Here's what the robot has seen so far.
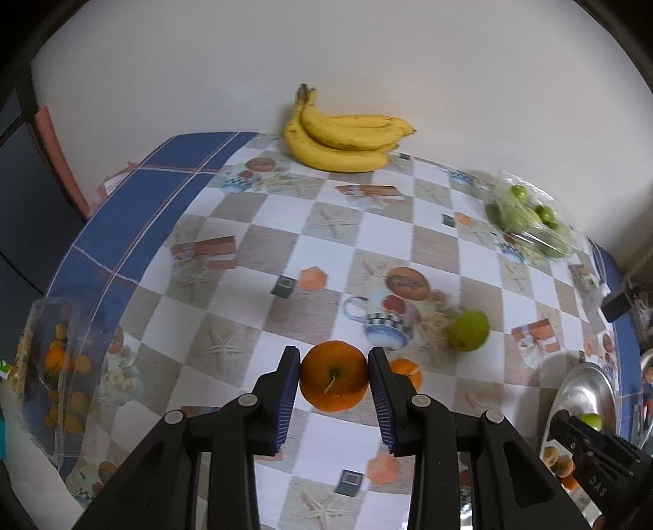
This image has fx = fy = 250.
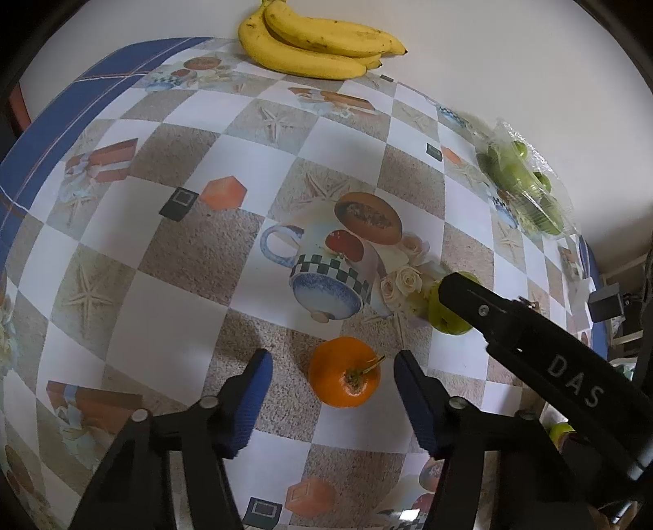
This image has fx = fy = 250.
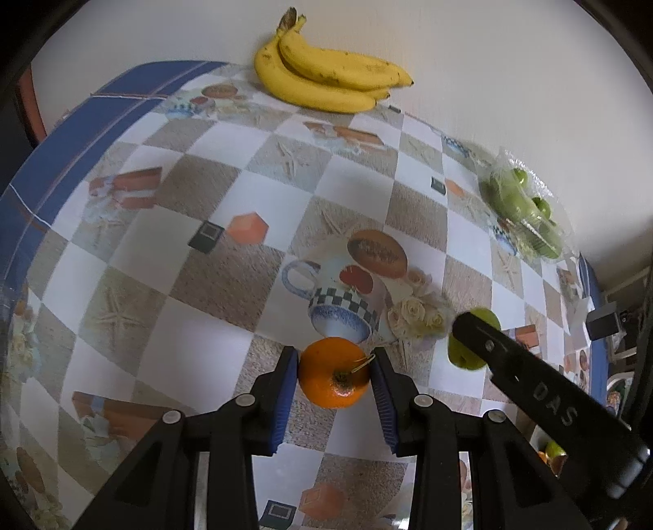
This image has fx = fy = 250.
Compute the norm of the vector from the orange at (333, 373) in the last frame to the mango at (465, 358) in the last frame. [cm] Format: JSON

{"answer_cm": 9.1}

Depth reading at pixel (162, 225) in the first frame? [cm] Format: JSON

{"answer_cm": 29.7}

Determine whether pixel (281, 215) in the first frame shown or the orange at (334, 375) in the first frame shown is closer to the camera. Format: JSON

{"answer": "orange at (334, 375) in the first frame shown"}

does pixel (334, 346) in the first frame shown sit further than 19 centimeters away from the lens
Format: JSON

{"answer": false}

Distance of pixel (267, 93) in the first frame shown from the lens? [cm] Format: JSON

{"answer_cm": 36.0}

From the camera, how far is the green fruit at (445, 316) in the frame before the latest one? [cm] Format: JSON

{"answer_cm": 14.3}

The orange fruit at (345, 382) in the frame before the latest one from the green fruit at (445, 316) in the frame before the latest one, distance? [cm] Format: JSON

{"answer_cm": 7.7}

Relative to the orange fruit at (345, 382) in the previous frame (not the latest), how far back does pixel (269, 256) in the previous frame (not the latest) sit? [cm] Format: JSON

{"answer_cm": 3.8}

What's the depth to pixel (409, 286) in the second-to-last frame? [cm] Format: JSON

{"answer_cm": 16.9}

